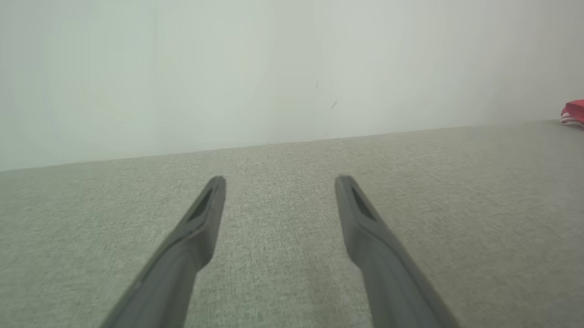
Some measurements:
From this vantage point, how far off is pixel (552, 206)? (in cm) approx. 19.3 cm
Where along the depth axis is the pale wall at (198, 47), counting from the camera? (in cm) approx. 39.6 cm
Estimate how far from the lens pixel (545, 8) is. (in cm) approx. 50.0 cm
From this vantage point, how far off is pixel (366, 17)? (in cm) approx. 43.5 cm
